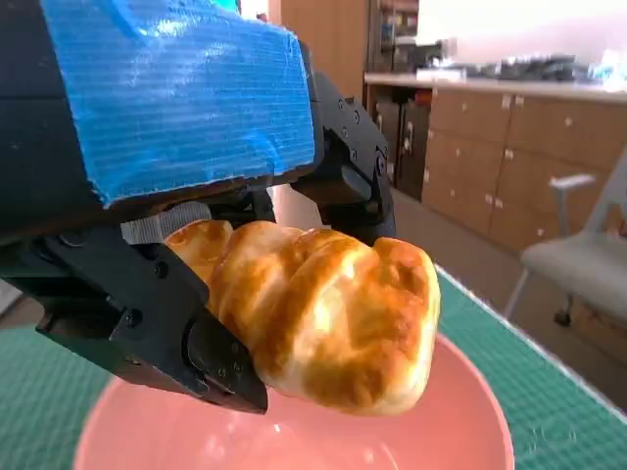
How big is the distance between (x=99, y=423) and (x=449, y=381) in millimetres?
182

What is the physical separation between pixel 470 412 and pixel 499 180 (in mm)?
2023

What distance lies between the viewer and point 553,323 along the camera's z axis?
4.825 ft

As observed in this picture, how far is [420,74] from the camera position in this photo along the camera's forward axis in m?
2.705

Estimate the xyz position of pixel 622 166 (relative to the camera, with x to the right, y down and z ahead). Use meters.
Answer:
(0.940, -0.213, 1.152)

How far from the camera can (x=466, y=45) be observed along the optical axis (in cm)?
250.2

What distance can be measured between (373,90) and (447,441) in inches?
131.95

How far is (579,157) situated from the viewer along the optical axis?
1587 mm

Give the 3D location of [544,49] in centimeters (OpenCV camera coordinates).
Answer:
(122.2, -99.1, 200.3)

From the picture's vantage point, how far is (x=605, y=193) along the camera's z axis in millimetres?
1197

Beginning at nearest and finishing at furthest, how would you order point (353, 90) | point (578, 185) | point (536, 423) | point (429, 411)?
point (429, 411) < point (536, 423) < point (578, 185) < point (353, 90)

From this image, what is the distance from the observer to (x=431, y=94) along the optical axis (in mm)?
2562

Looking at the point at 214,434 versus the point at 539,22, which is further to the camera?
the point at 539,22

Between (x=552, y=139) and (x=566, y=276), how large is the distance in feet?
3.033

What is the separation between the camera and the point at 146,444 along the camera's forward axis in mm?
201

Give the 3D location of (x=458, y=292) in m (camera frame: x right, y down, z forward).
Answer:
(0.171, 0.065, 0.450)

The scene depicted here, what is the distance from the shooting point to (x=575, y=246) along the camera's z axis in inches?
44.81

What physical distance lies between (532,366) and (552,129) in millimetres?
1701

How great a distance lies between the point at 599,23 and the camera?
175.6cm

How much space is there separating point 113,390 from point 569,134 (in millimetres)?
1920

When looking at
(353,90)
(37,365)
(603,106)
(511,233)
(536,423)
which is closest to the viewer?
(536,423)

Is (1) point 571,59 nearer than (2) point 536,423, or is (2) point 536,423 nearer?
(2) point 536,423

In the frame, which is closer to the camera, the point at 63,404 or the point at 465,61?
the point at 63,404
